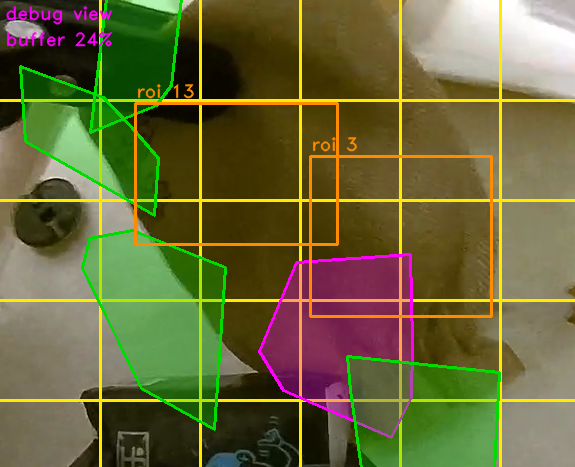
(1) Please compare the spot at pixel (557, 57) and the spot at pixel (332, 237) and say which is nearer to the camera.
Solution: spot at pixel (332, 237)
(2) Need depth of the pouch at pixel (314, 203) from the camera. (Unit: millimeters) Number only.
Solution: 134
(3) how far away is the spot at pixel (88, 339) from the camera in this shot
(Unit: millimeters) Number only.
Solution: 201
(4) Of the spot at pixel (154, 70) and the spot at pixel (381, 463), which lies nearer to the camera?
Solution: spot at pixel (154, 70)
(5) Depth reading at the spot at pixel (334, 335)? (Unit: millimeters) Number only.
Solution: 149
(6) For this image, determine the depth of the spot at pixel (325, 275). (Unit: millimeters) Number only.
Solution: 141
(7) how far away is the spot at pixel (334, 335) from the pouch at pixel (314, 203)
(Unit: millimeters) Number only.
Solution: 36
